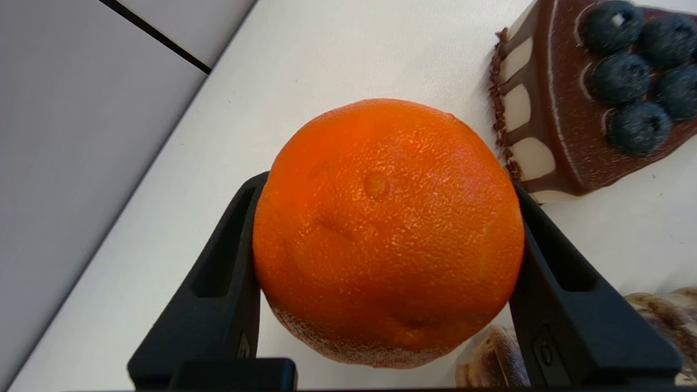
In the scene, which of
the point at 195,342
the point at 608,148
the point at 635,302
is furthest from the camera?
the point at 635,302

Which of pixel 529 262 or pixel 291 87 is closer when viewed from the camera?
pixel 529 262

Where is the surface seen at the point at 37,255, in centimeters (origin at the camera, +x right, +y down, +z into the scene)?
(-13.9, 2.7, 16.1)

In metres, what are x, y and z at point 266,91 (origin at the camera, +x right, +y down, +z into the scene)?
(-0.041, -0.052, 0.180)

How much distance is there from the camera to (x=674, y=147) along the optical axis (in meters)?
0.11

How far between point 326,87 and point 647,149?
12.8 centimetres

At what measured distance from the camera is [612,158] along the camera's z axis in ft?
0.38

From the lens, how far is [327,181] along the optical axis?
0.253 feet

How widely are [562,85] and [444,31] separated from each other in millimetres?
70

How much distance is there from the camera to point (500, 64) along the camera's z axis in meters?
0.15

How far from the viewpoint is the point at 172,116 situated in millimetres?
183

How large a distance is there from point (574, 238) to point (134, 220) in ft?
0.70

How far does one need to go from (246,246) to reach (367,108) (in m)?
0.04

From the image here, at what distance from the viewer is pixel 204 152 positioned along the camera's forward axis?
0.603 ft

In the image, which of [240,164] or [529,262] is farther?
[240,164]

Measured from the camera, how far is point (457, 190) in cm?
7.5

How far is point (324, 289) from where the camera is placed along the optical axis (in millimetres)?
75

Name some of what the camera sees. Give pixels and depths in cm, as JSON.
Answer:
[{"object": "cake slice", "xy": [594, 99], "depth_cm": 11.4}, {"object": "orange", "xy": [386, 234], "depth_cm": 7.1}]
